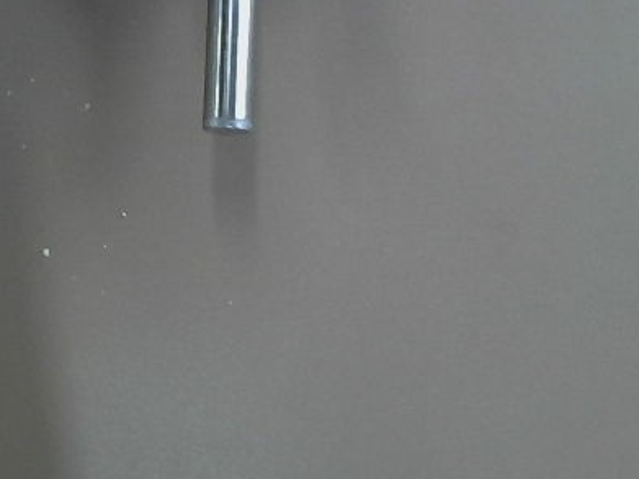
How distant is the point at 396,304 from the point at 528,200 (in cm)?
7.8

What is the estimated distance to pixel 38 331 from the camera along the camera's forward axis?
325 millimetres

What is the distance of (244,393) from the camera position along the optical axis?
34.5cm

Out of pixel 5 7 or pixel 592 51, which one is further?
pixel 592 51

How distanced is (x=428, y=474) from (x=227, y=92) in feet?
0.670

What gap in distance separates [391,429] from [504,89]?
164 mm

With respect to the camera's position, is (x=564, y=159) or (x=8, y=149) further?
(x=564, y=159)

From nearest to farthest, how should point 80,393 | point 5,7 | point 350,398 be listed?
1. point 5,7
2. point 80,393
3. point 350,398

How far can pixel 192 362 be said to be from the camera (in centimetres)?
33.9

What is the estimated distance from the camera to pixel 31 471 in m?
0.332

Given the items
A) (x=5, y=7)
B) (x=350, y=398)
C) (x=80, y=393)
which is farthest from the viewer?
(x=350, y=398)

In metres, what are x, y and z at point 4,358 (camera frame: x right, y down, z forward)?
(-0.137, 0.052, 0.324)

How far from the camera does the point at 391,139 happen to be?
34.4 cm

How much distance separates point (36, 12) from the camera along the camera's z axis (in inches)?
12.15

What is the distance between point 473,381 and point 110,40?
226mm

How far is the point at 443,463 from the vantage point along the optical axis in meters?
0.366

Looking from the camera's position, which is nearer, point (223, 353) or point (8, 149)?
point (8, 149)

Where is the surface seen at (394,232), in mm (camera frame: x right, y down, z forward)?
(34, -3, 350)

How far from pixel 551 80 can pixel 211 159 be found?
0.161 m

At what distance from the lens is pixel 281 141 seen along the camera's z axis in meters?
0.335

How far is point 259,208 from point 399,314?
81 mm

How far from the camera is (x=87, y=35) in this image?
0.314 m

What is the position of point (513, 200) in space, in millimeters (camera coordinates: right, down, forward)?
(89, -19, 358)
